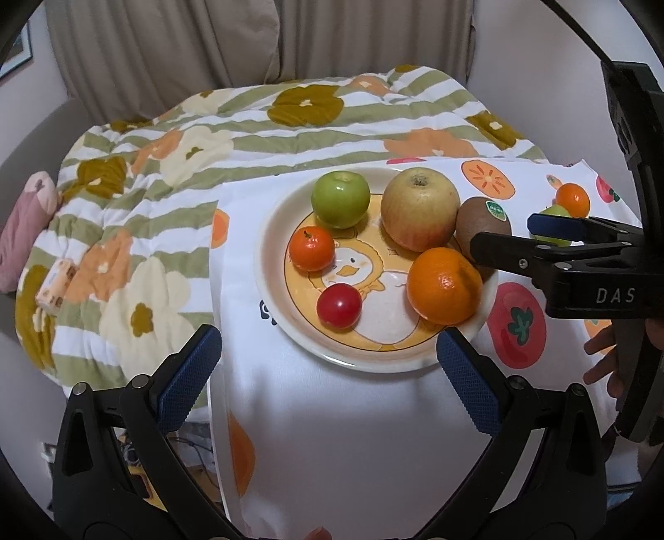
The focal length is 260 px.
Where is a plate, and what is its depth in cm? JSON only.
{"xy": [390, 340], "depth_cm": 17.6}
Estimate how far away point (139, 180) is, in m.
0.595
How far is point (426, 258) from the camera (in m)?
0.169
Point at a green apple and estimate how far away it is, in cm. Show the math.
Pixel: (340, 195)
Edges: (311, 200), (369, 200)
Size in the image = 369 − 311 = 58 px
Real size ≈ 5.0 cm
Distance from the camera = focal length × real size / size in the image = 260 × 5.0 / 58 = 22.4 cm
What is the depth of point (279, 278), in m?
0.198
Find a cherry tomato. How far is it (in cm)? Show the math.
Pixel: (340, 302)
Edges: (332, 327), (346, 284)
Size in the image = √((346 − 332)² + (327 − 284)²) = 45 px
Real size ≈ 3.1 cm
Distance from the camera = focal length × real size / size in the image = 260 × 3.1 / 45 = 17.9 cm
